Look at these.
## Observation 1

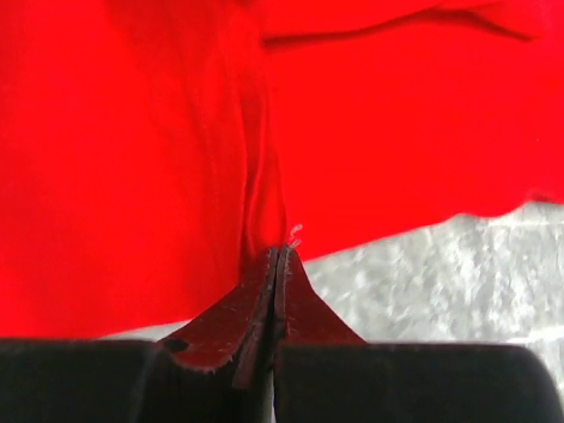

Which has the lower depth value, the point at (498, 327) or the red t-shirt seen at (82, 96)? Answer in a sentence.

The nearer to the camera, of the point at (498, 327) and the red t-shirt seen at (82, 96), is the red t-shirt seen at (82, 96).

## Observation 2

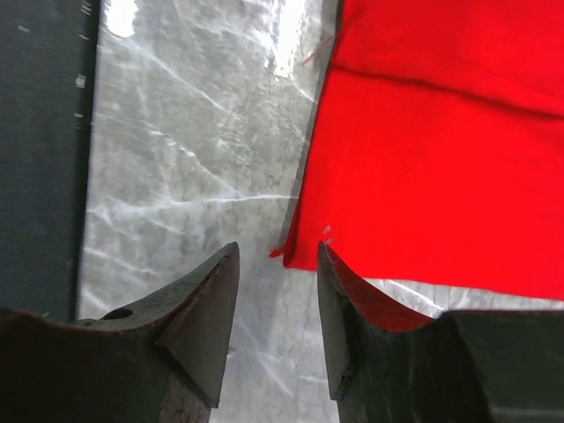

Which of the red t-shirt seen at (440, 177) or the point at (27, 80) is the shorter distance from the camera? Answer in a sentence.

From the camera's viewpoint, the closer of the red t-shirt seen at (440, 177) and the point at (27, 80) is the point at (27, 80).

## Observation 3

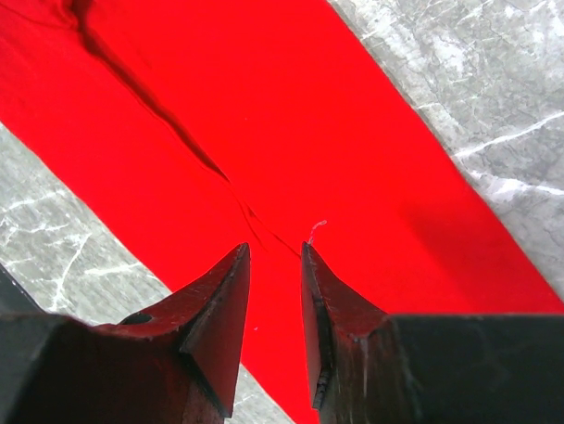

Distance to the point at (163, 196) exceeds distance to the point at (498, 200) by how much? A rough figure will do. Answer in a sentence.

Measured from the camera, the point at (163, 196) sits behind the point at (498, 200) by 7 cm.

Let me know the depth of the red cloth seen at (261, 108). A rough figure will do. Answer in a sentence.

The z-distance from the camera to the red cloth seen at (261, 108) is 22 cm.

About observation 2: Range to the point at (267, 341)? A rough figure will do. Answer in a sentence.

The z-distance from the camera to the point at (267, 341) is 19 cm.

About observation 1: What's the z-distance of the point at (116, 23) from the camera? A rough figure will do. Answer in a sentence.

In camera coordinates, the point at (116, 23) has a depth of 17 cm.

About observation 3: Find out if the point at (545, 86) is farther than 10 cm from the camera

Yes.

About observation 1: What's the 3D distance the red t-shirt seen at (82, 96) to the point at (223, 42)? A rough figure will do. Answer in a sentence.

The distance from the red t-shirt seen at (82, 96) to the point at (223, 42) is 6 cm.

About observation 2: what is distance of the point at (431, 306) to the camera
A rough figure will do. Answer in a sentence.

The distance from the camera to the point at (431, 306) is 22 cm.

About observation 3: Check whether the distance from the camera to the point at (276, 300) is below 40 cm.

Yes.

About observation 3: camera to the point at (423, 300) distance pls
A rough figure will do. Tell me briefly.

The point at (423, 300) sits 23 cm from the camera.

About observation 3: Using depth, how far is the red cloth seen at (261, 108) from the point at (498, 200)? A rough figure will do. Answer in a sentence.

A string stretched from the red cloth seen at (261, 108) to the point at (498, 200) would measure 14 cm.

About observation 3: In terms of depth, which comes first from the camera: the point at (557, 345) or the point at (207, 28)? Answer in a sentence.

Between the point at (207, 28) and the point at (557, 345), the nearer to the camera turns out to be the point at (557, 345).

